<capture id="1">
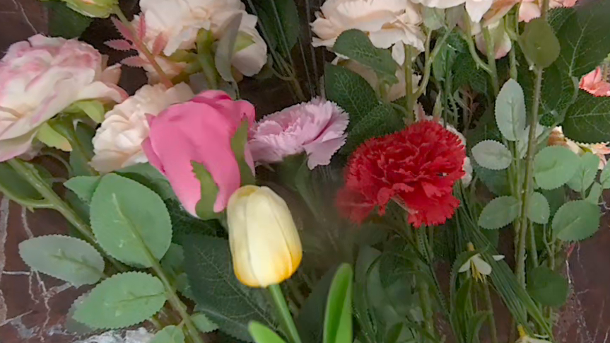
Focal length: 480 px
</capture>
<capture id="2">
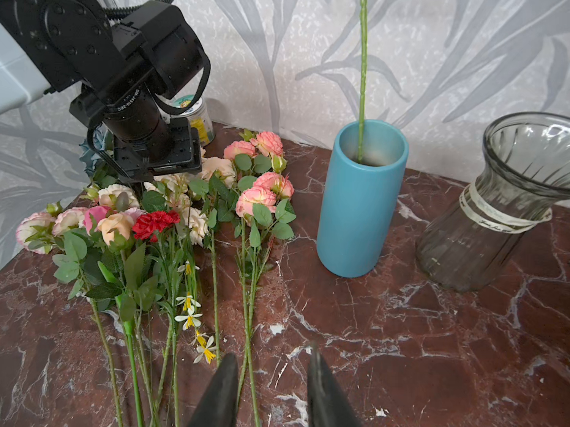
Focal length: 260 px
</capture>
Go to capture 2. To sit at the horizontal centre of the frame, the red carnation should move right.
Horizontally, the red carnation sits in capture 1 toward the right.
